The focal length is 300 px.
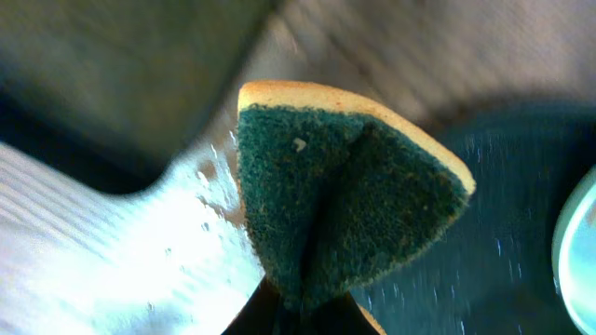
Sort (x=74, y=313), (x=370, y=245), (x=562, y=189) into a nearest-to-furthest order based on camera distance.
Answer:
(x=370, y=245), (x=74, y=313), (x=562, y=189)

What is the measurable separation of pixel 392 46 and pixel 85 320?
0.27m

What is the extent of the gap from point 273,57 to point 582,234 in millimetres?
249

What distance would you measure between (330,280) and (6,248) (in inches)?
8.94

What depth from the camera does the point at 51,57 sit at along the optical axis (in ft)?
0.57

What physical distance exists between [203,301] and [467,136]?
0.21 meters

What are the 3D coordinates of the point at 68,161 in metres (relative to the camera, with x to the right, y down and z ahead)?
(-0.133, -0.004, 0.171)

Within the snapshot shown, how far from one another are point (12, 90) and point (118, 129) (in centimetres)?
6.1

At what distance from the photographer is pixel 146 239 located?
0.645 feet

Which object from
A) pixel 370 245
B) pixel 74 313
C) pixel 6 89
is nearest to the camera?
pixel 370 245

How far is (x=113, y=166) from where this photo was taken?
18.1 cm

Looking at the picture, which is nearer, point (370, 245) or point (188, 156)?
point (370, 245)

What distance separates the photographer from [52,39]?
172mm

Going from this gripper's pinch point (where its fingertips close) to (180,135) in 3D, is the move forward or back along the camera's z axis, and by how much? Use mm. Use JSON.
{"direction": "forward", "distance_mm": 92}

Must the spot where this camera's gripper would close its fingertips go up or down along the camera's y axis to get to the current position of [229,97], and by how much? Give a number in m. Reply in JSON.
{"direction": "up", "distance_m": 0.078}

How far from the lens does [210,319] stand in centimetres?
20.9

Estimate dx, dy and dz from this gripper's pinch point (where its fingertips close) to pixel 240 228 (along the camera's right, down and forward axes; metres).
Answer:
(-0.039, 0.007, 0.107)

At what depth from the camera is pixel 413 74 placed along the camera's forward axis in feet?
0.66

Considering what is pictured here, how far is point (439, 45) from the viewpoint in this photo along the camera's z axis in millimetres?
199

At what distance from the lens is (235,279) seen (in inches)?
8.14

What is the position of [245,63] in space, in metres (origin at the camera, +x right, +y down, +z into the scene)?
(-0.034, -0.065, 0.188)

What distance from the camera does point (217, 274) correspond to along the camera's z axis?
0.20 m

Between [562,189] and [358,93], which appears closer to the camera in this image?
[358,93]

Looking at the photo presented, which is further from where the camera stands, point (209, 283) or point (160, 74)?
point (209, 283)

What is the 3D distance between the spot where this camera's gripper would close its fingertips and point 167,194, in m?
0.13

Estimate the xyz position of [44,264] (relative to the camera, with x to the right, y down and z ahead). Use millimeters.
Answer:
(-165, 62, 192)

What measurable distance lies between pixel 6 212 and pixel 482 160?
31.1 centimetres
